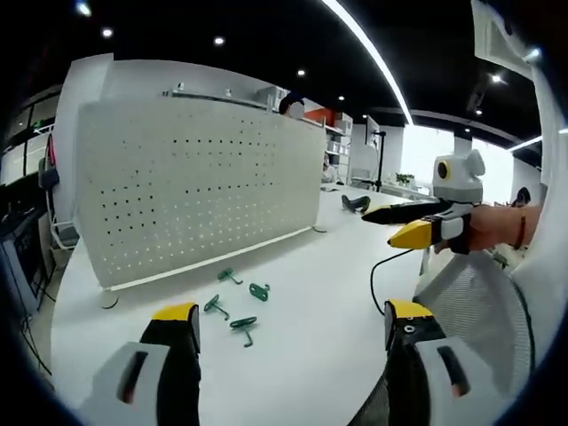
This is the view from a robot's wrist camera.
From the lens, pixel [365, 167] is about 491.9 cm away.
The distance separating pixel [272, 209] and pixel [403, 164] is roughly 567.0 cm.
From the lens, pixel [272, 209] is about 53.5 cm away.
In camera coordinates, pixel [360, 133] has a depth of 501.9 cm.
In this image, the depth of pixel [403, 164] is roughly 472.2 cm.
